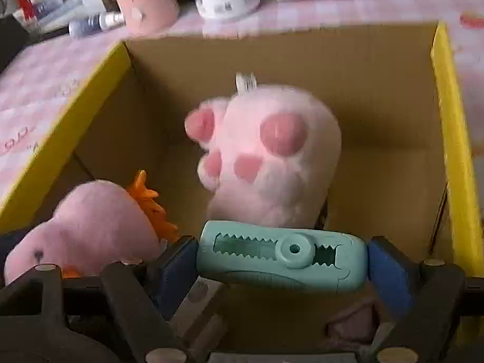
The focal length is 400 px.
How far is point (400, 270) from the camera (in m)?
0.10
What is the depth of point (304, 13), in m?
0.50
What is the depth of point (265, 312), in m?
0.24
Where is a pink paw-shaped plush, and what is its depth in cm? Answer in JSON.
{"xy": [274, 148], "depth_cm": 19.4}
